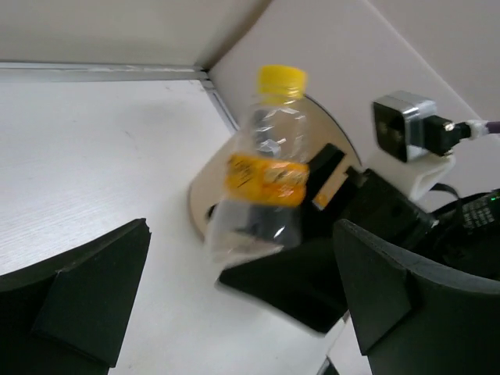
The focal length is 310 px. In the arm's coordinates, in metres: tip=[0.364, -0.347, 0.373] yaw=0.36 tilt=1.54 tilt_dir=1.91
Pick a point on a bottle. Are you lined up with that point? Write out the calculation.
Bottle: pixel (254, 224)
Where the gripper would land if lowered vertically: (71, 340)
Offset right in the image ≈ 0.032 m
Offset up in the image ≈ 0.025 m
Image right, in the arm's axes = (cos(yaw), sin(yaw)) = (cos(0.36), sin(0.36)) = (0.936, 0.352)
Image up, in the arm's axes = (-sin(yaw), cos(yaw)) = (-0.352, 0.936)
Move = offset right · image right + offset up · image up = 0.032 · (0.936, 0.352) + 0.025 · (-0.352, 0.936) = (0.021, 0.035) m
Target = tip + move = (0.364, -0.347) + (0.021, 0.035) = (0.385, -0.312) m
Distance to move = √(0.021² + 0.035²) = 0.041 m
Lined up (within 0.02 m)? 0.041 ≥ 0.02, so no
